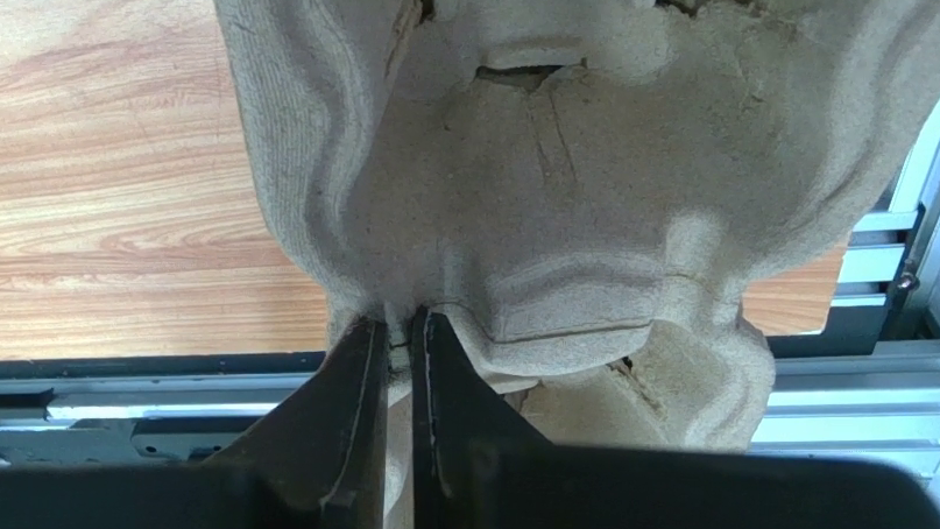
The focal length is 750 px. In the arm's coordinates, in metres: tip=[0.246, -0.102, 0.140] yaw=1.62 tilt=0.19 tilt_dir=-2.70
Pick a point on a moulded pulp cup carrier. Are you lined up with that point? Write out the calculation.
Moulded pulp cup carrier: pixel (571, 115)
Spot straight below the gripper: (425, 37)
Error right in the image ≈ 0.038 m
Error up in the image ≈ 0.017 m, ignoring height (the point only appears below the landing spot because of the viewpoint)
Image right, in the arm's axes = (cos(yaw), sin(yaw)) = (cos(1.62), sin(1.62)) = (-0.049, 0.999)
Image up, in the arm's axes = (-sin(yaw), cos(yaw)) = (-0.999, -0.049)
Move = error right × image right + error up × image up = 0.038 × (-0.049, 0.999) + 0.017 × (-0.999, -0.049) = (-0.019, 0.037) m
New position = tip + move = (0.246, -0.102) + (-0.019, 0.037) = (0.227, -0.065) m
Distance to move = √((-0.019)² + 0.037²) = 0.042 m
Lined up (within 0.02 m)? 0.042 ≥ 0.02, so no
